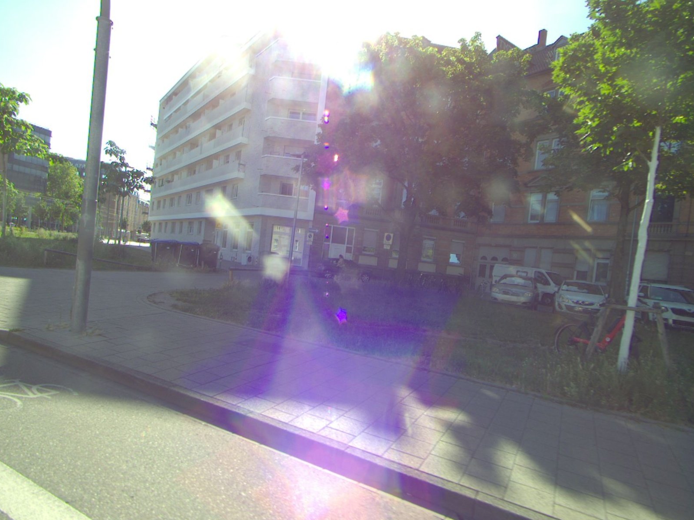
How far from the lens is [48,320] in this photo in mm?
6579

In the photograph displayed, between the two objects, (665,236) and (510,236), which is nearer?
(665,236)

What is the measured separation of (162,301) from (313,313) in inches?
136

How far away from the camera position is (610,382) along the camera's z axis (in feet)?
17.8

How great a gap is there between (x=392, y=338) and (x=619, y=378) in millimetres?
3487

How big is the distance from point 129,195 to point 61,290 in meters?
15.2

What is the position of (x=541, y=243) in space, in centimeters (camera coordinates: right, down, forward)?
(1355, -109, 3066)

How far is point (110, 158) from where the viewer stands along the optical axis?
2265 centimetres

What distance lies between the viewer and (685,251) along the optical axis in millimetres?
24372

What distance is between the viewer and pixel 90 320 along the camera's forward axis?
6744 mm

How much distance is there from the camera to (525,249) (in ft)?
104

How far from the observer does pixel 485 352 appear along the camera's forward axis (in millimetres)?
7819

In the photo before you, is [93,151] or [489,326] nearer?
[93,151]

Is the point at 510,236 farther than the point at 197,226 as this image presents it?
No

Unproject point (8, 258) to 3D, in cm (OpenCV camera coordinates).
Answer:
(-1148, -7, 1395)

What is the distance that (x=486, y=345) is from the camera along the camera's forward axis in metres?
8.17

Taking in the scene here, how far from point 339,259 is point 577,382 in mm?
27642

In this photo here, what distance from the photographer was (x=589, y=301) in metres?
15.6

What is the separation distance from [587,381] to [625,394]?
1.34 ft

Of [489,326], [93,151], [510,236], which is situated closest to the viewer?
[93,151]

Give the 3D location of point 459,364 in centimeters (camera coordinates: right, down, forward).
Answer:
(162, 146, 626)

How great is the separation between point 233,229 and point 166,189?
21950 millimetres

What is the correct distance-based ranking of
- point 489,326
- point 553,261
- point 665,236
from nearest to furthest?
1. point 489,326
2. point 665,236
3. point 553,261
